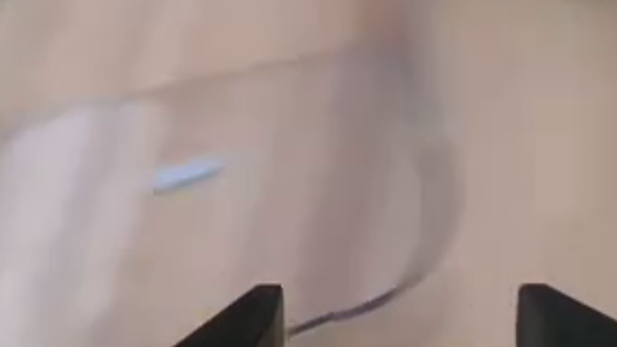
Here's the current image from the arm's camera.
From where this photo was taken, how far away is the spot at column 93, row 196? Tell me briefly.
Roughly 35.7 cm from the viewpoint.

Compare the depth of the spot at column 113, row 14 and the spot at column 536, row 77; which is closer to the camera? Tell me briefly.
Looks like the spot at column 536, row 77.

depth of the spot at column 495, row 40
Tell me briefly.
33.0 cm, roughly.

Camera-to-spot at column 492, row 137 range? Tell me briefly.
Estimated at 31.1 cm.

Depth of the spot at column 451, row 280 from the viewer? Tell me briefly.
I'd estimate 29.0 cm.

How far away does the spot at column 310, row 310 sit from the point where this was shot? Tell me briefly.
It's roughly 30.2 cm from the lens.

Distance of the spot at column 93, row 196 relative to the spot at column 310, row 310? Tell me briefly.
About 12.9 cm, straight-line.

